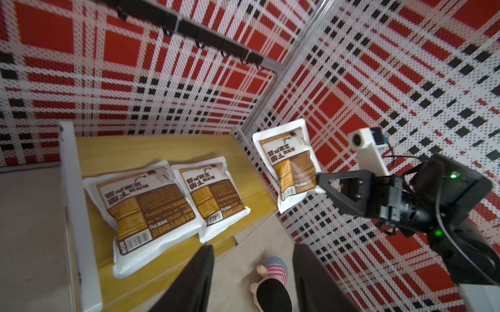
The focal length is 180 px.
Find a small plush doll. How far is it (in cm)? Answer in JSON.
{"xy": [271, 298], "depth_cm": 48.7}
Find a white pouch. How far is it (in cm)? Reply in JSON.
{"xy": [205, 179], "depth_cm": 26.7}
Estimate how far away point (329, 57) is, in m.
0.66
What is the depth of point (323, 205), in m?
0.73
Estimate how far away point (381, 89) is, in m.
0.57
